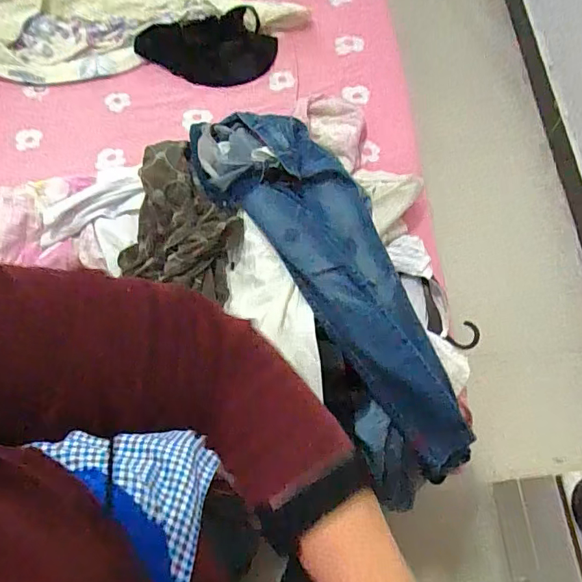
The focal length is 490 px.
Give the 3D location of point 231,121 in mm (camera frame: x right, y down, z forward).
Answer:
(-143, -408, 1169)

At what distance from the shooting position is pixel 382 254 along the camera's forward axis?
1.044 metres

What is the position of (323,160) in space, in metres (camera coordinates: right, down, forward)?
(0.074, -0.301, 1.127)

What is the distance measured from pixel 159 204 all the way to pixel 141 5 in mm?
877

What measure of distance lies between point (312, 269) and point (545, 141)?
1.449m

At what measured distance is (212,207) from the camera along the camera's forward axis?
1.054m

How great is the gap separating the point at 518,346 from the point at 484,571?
2.692 feet

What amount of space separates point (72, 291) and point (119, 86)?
4.344 ft

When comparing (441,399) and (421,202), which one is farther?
(421,202)

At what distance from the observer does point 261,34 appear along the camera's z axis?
4.917 feet

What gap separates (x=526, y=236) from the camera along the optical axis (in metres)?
1.951

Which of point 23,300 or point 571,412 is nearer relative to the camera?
point 23,300

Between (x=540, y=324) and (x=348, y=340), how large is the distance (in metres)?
1.254

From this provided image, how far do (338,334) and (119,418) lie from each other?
654 mm

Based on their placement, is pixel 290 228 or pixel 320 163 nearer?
pixel 290 228

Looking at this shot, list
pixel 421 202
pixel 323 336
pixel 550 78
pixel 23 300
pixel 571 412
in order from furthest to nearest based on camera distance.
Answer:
pixel 550 78 > pixel 571 412 > pixel 421 202 > pixel 323 336 > pixel 23 300

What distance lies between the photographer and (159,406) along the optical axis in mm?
264

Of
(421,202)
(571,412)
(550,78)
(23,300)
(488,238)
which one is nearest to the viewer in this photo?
(23,300)

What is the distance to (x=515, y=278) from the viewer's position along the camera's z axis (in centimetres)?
193.4

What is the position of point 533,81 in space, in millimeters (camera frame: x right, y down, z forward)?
(915, -790, 1836)

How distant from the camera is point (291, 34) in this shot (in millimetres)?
1453

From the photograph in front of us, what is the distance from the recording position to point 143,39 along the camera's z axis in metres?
1.399

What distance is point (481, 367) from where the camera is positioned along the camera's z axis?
1.833 metres
